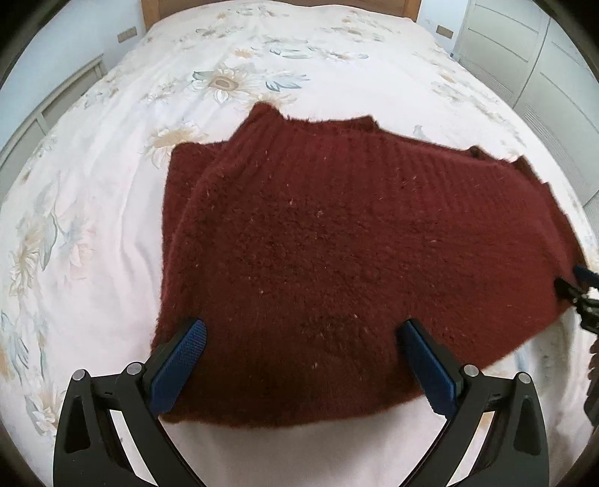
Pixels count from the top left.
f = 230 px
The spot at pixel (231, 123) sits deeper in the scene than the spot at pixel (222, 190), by 3.1 inches.
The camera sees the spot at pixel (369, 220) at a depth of 5.3 inches.
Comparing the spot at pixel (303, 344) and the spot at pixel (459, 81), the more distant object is the spot at pixel (459, 81).
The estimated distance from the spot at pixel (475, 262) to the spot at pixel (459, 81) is 27.9 inches.
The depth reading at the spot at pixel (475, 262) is 5.2 inches.
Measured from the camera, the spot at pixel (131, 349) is 4.5 inches away.
